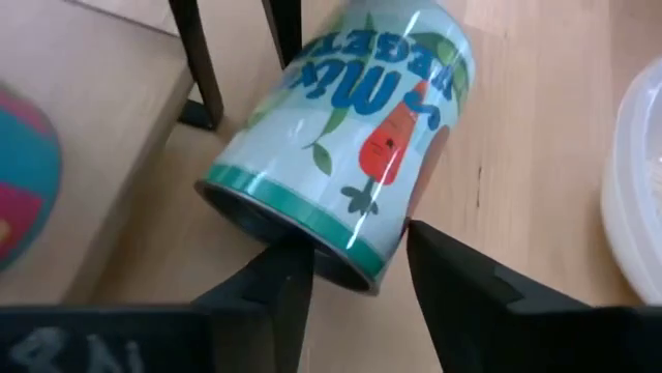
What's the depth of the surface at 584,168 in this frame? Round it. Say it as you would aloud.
seven inches
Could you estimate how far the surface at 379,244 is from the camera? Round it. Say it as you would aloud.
three inches
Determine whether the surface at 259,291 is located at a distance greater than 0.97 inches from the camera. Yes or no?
yes
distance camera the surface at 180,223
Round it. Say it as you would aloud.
five inches
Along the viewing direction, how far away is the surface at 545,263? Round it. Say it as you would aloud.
six inches
